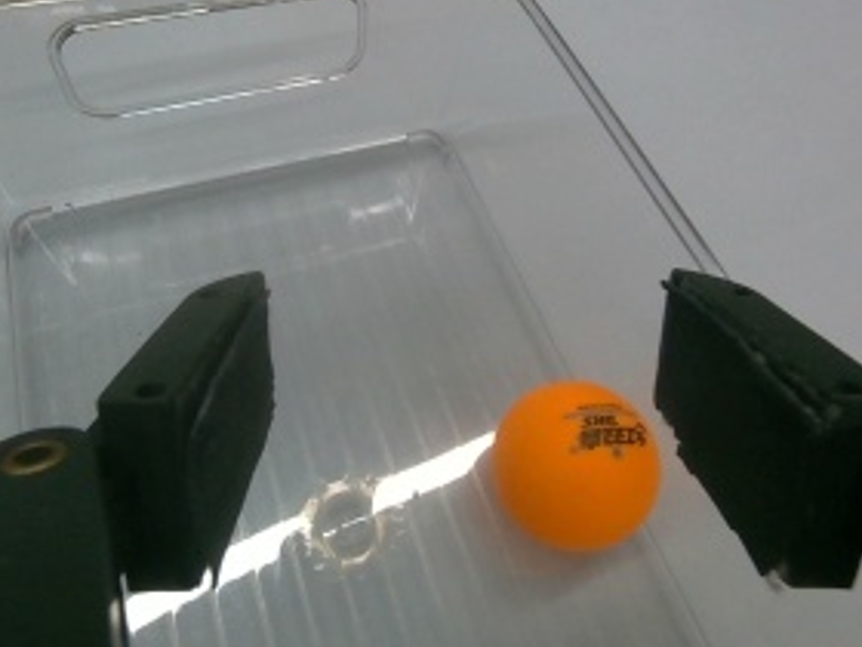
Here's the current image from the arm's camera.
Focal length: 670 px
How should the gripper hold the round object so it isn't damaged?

Gently, with a light squeeze

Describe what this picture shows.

An orange ball with dark printing sits on a clear plastic tray with a handle slot, between two dark gripper jaws.

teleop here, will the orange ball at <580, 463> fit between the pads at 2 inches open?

yes

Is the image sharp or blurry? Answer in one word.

Blurry

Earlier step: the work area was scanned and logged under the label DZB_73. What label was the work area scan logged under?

DZB_73

